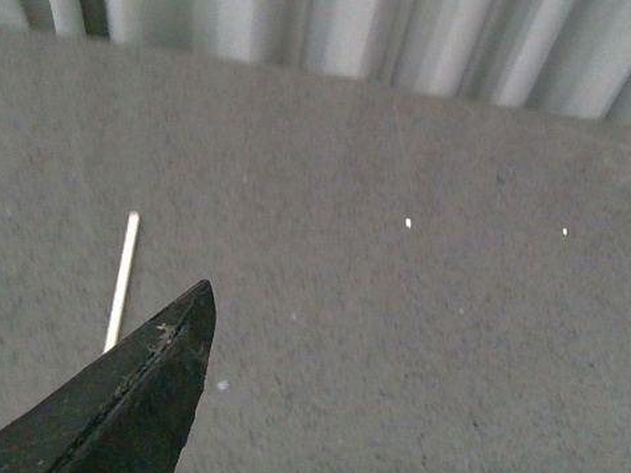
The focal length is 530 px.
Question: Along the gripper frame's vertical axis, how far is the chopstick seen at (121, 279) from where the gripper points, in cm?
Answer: down by 17.7

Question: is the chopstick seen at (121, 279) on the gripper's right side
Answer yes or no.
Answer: no

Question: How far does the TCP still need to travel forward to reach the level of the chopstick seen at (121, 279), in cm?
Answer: 20.6

